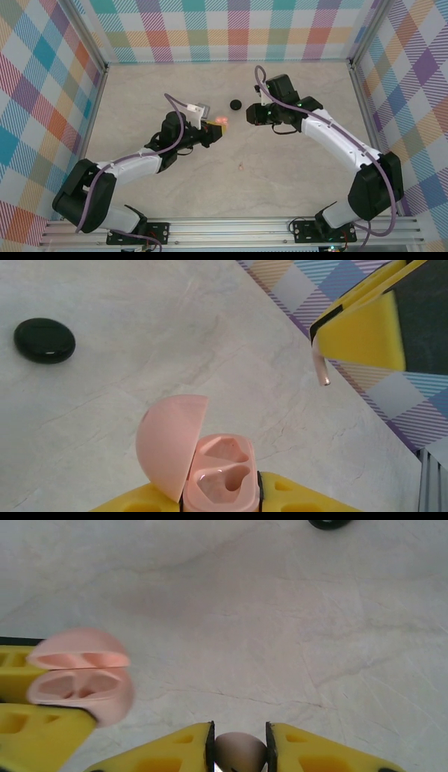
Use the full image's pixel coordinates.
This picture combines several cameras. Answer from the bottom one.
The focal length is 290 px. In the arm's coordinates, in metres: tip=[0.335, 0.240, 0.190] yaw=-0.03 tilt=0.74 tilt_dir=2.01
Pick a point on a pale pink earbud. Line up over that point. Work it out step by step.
Pale pink earbud: pixel (240, 755)
Spot straight below the gripper: (240, 738)
Error right in the image ≈ 0.002 m
Error up in the image ≈ -0.004 m
Image right, in the arm's axes = (cos(yaw), sin(yaw)) = (cos(-0.03), sin(-0.03)) = (1.000, -0.030)
Image up, in the arm's axes = (-sin(yaw), cos(yaw)) = (0.030, 1.000)
Move = error right × image right + error up × image up = 0.002 × (1.000, -0.030) + (-0.004) × (0.030, 1.000) = (0.002, -0.004) m
New position = tip + move = (0.335, 0.240) + (0.002, -0.004) = (0.337, 0.236) m
Length of the move = √(0.002² + (-0.004)²) = 0.004 m
Already lined up (within 0.02 m)? 0.004 < 0.02, so yes
